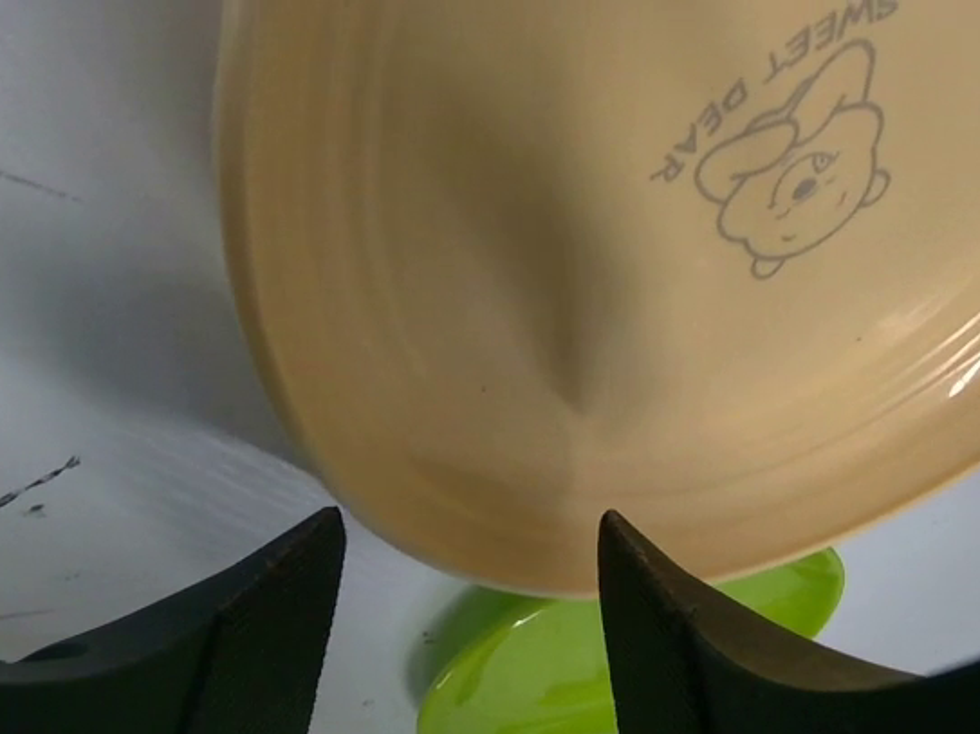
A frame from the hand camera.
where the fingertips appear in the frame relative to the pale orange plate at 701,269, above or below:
Below
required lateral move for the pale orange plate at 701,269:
Right
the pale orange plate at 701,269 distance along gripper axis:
1.3 inches
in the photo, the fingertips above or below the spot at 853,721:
Above
